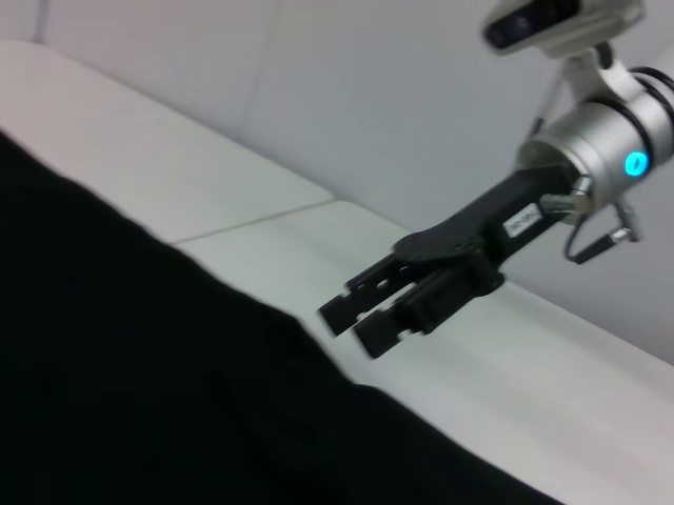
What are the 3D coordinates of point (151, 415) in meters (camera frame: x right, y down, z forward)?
(-0.099, 0.088, 0.356)

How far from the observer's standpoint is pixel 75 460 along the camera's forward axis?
1.019ft

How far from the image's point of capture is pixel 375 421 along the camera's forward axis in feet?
1.384

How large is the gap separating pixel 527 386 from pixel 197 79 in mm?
642

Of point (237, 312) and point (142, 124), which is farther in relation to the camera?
point (142, 124)

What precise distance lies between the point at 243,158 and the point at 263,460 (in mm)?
585

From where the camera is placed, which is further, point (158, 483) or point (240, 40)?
point (240, 40)

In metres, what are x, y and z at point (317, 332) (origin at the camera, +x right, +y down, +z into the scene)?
(-0.010, 0.062, 0.516)

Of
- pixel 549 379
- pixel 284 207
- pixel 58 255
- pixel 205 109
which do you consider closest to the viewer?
pixel 58 255

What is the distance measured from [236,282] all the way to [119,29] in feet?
1.988

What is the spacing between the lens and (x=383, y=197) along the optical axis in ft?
2.872

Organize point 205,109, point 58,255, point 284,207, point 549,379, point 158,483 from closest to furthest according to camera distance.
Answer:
point 158,483 < point 58,255 < point 549,379 < point 284,207 < point 205,109

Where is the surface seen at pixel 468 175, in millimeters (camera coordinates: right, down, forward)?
(178, -104, 826)

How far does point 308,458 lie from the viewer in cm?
36.8

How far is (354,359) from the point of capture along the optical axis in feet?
1.636

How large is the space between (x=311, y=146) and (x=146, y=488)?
64.7cm

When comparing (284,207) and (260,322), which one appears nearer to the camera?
(260,322)

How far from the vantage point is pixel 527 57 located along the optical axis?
0.766 m

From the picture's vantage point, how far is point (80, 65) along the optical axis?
100.2 centimetres

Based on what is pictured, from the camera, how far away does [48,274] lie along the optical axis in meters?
0.448

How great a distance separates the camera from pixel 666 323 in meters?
0.782

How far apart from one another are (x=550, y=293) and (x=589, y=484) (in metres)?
0.389

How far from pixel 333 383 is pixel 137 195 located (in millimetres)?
308
